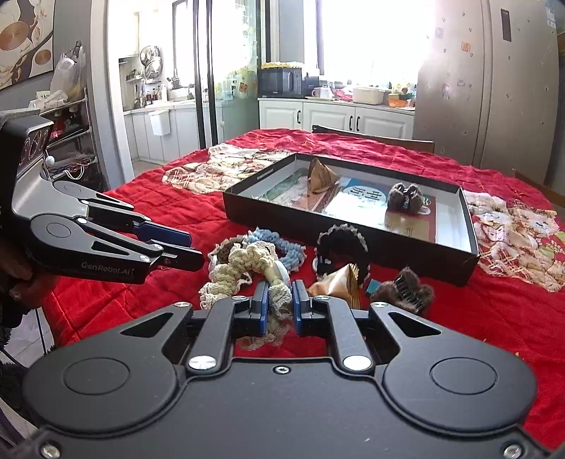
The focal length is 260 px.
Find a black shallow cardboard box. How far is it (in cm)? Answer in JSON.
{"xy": [448, 257], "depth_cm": 22.5}
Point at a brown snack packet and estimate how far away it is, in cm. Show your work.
Position in the image: (322, 177)
Edge pixels: (310, 188), (327, 167)
Apparent span = √((327 − 310)² + (188 − 167)²) = 27 px
Physical span ≈ 4.4 cm
Distance = focal length × physical span / apparent span = 260 × 4.4 / 27 = 42.4 cm
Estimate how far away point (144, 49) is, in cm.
292.0
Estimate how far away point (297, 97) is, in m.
2.00
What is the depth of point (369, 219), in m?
0.34
